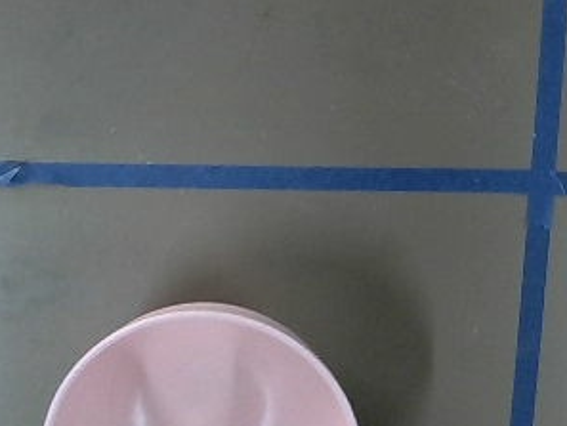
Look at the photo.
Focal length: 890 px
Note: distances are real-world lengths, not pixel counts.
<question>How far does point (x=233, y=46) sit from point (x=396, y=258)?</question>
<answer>10.9 cm</answer>
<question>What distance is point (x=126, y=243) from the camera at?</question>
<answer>36.6 cm</answer>
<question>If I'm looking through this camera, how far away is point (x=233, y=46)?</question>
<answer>34.9 cm</answer>
